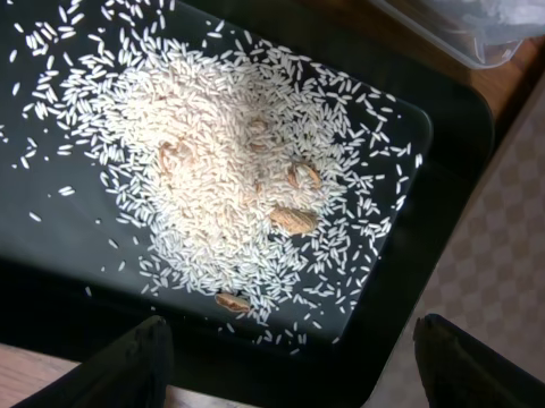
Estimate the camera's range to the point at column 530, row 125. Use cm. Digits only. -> 20.5
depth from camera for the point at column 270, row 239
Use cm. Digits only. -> 20.9
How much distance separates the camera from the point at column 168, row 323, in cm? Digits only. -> 21.8
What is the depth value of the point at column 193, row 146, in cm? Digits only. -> 19.2
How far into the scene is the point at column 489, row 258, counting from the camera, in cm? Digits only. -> 22.3
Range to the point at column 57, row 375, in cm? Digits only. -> 22.6
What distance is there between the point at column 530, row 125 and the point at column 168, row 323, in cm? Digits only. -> 24.0
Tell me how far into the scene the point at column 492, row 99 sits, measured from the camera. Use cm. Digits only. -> 20.1
